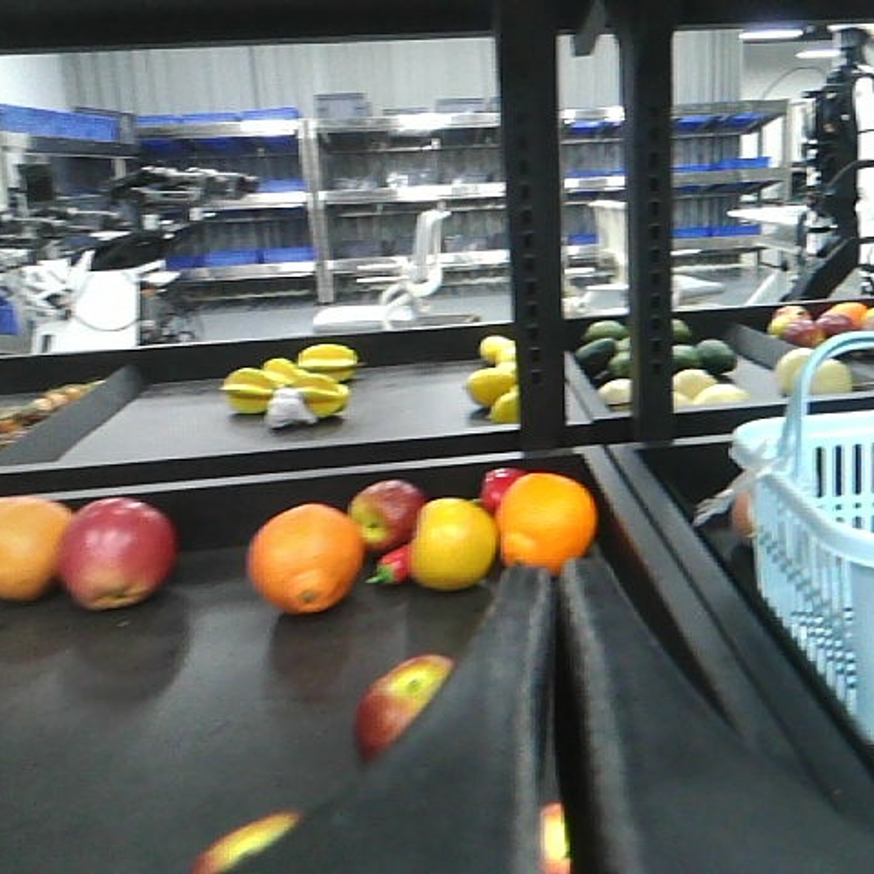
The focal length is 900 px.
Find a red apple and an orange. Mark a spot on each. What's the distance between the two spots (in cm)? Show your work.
Red apple: pixel (386, 505), depth ≈ 86.6 cm
Orange: pixel (306, 554), depth ≈ 75.8 cm
Gap across the image ≈ 5.5 cm
Depth gap = 86.6 - 75.8 = 10.8 cm
Distance = √(gap across the image² + depth gap²) = √(5.5² + 10.8²) = 12.1 cm
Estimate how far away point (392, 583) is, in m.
0.823
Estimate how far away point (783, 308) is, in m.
1.754
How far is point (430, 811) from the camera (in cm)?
6.5
